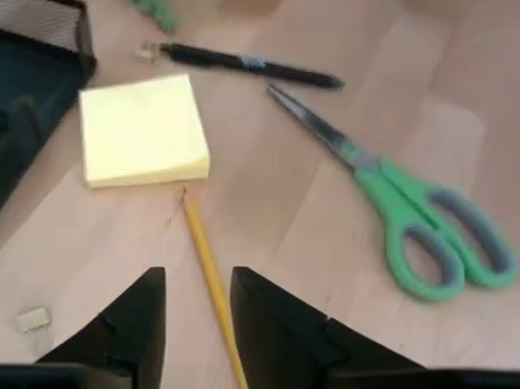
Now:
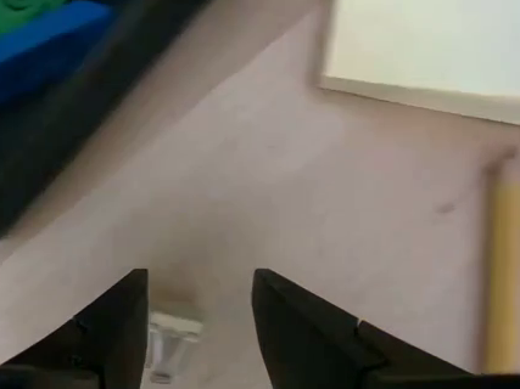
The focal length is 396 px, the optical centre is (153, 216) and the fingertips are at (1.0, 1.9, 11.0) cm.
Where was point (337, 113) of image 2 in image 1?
[104, 196]
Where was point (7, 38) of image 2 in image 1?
out of view
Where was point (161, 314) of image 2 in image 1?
[25, 314]
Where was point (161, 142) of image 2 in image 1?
[18, 233]
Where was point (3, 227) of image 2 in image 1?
out of view
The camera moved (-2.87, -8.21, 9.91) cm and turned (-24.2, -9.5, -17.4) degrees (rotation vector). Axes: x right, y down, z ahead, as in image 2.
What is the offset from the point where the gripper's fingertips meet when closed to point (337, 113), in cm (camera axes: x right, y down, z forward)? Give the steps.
Match in image 1: (104, 196)
Lens distortion: small
Corrected for the turn = (104, 196) rotated by (24.2, 9.5, 17.4) degrees = (205, 11)
Shift in x = 205 - 337 = -132 px
Pixels from centre = 205 - 153 = 52 px
Depth = (focal length * move right - pixels from centre * move ahead) / shift = (396 * (-2.87) - 52 * 9.91) / (-132) = (-1136.52 - 515.32) / (-132) = -1651.84 / (-132) = 12.5 cm
Right of the camera = (x - centre x) * depth / focal length = (337 - 153) * 12.5 / 396 = 5.8 cm
Down from the camera = (y - centre y) * depth / focal length = (113 - 216) * 12.5 / 396 = -3.3 cm
Offset = (right, down, depth) - fingertips = (5.8, -3.3, 12.5) - (1.0, 1.9, 11.0) = (4.8, -5.2, 1.5) cm
Between the fingers? no
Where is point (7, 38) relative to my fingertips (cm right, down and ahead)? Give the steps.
Match in image 1: out of view, so can't triangulate
Depth by eye: about 10.7 cm
Right of the camera = (x - centre x) * depth / focal length = (7 - 153) * 10.7 / 396 = -3.9 cm
Down from the camera = (y - centre y) * depth / focal length = (38 - 216) * 10.7 / 396 = -4.8 cm
Offset = (right, down, depth) - fingertips = (-3.9, -4.8, 10.7) - (1.0, 1.9, 11.0) = (-4.9, -6.7, -0.3) cm
Between the fingers? no
